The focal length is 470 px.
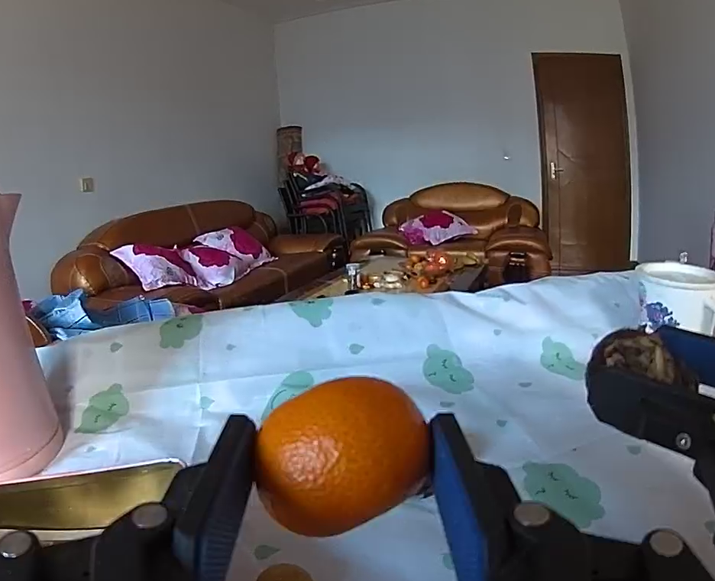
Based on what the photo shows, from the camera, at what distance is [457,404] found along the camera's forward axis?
36.7 cm

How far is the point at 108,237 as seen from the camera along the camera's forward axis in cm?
248.4

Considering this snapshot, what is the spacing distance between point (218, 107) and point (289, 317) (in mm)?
3836

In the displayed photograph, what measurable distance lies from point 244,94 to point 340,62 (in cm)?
104.3

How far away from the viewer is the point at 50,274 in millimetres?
2305

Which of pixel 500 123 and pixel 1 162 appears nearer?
pixel 1 162

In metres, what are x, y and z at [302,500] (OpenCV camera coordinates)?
(-0.012, 0.046, 0.095)

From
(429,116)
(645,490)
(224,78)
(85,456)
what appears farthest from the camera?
(429,116)

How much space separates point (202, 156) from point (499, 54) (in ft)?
9.357

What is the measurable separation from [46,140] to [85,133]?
30.9 centimetres

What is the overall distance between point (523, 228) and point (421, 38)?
2.128 meters

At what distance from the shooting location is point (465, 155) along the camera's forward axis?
13.696 ft

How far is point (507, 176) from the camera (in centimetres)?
410.3

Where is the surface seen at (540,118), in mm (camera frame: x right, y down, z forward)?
(1702, -1597, 3902)

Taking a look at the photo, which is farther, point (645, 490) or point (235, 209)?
point (235, 209)

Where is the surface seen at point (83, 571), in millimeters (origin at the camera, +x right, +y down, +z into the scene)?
(-47, 48, 60)

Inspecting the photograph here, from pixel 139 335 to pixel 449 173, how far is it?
4.149 m

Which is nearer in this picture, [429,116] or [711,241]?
[711,241]

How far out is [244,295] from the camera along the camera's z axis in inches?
99.48

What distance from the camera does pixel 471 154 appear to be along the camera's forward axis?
416.1 centimetres

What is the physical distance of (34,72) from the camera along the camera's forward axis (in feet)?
6.761

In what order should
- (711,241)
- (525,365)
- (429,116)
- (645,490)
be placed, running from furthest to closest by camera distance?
(429,116), (711,241), (525,365), (645,490)

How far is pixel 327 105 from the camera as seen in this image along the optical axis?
14.769 feet
